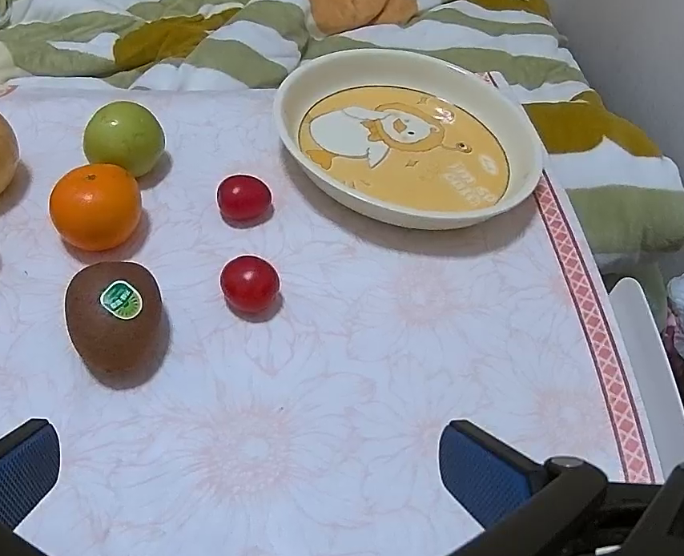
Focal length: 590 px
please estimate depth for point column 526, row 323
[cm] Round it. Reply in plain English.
It's 36 cm away.
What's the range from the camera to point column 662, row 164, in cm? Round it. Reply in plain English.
65 cm or so.
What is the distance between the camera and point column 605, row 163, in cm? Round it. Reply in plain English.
Roughly 64 cm.
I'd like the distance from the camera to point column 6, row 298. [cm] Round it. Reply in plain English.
The camera is 32 cm from point column 6, row 298.
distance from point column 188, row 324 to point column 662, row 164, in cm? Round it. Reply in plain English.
Around 60 cm, point to point.
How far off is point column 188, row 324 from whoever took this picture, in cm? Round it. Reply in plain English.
Approximately 33 cm.
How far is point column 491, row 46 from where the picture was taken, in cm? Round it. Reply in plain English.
Roughly 93 cm from the viewpoint.
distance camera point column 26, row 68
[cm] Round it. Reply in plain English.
76 cm, roughly.
